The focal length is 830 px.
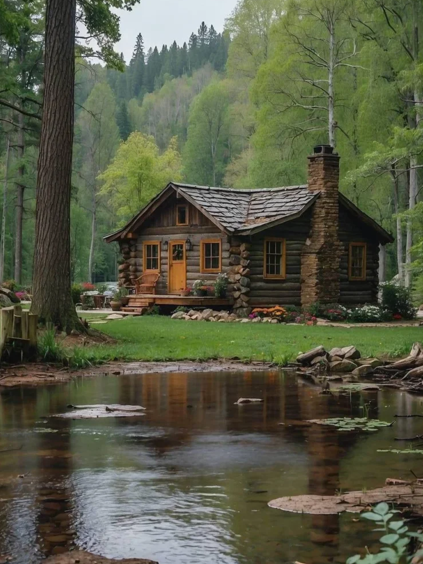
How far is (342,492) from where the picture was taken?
6.23m

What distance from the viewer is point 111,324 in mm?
24796

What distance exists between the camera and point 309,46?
148 ft

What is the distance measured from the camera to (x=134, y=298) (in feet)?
108

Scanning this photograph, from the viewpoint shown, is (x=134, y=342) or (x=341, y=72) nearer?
(x=134, y=342)

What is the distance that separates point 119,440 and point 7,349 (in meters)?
6.67

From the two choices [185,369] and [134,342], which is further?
[134,342]

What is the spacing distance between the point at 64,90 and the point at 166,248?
48.2 ft

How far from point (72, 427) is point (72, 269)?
1746 inches

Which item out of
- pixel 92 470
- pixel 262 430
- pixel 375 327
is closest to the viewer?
pixel 92 470

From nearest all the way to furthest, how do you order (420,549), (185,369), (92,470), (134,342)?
(420,549) < (92,470) < (185,369) < (134,342)

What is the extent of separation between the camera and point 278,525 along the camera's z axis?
5.44 metres

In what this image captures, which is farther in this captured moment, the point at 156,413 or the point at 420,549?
the point at 156,413

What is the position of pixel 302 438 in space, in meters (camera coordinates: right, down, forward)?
(0.93, 1.60, 8.51)

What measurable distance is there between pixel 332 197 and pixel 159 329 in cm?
1082

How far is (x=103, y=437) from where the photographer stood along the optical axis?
28.3 ft

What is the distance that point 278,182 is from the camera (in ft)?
156

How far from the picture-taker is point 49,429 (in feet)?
29.7

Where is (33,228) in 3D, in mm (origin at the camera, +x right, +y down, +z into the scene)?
(-15622, -4697, 72818)

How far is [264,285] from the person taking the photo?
3049 cm

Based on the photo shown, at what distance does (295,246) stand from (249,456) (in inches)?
936

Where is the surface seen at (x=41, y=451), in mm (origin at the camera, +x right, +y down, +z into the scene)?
(-1613, 1605, 7876)

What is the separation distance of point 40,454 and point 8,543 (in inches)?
106
